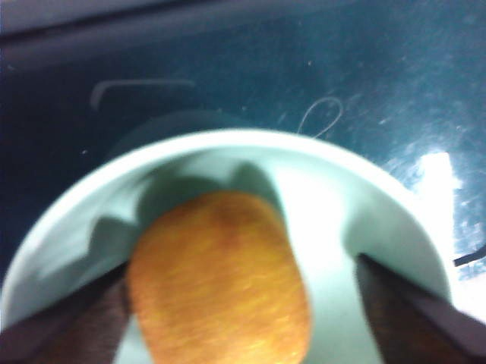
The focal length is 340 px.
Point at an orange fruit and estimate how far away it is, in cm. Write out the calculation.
Location: (216, 290)
Opposite edges: (127, 277), (300, 277)
Size in pixels = 300 − 127 = 173 px
True size ≈ 5.2 cm
Depth = focal length × true size ÷ size in pixels = 340 × 5.2 ÷ 173 = 10.2 cm
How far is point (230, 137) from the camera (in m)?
0.103
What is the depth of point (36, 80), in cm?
12.5
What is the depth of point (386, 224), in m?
0.118
